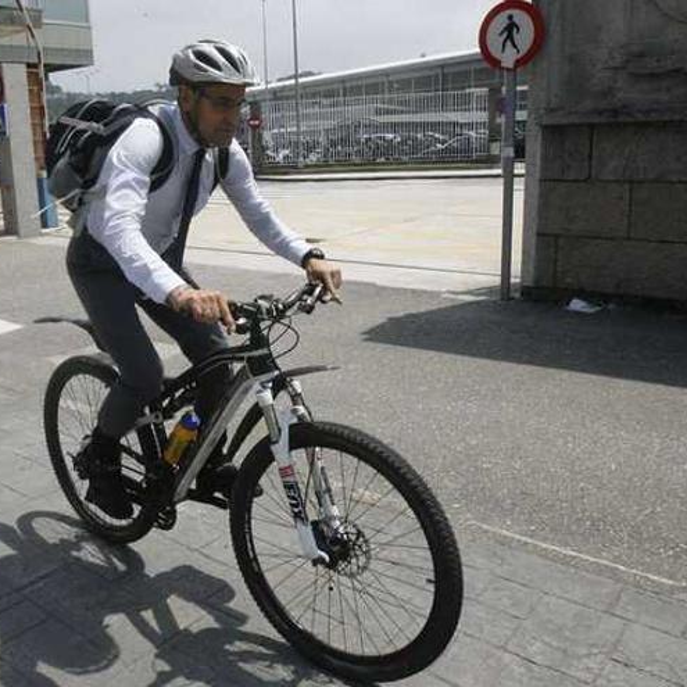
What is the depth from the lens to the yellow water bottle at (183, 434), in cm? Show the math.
Edge pixels: (197, 415), (165, 460)
True size parallel to the image plane ≈ 20.4 cm
Size in the image = √((197 - 165)² + (460 - 415)²) = 55 px
Focal length ≈ 860 px
Distance from the camera = focal length × true size / size in the image = 860 × 20.4 / 55 = 319.0 cm
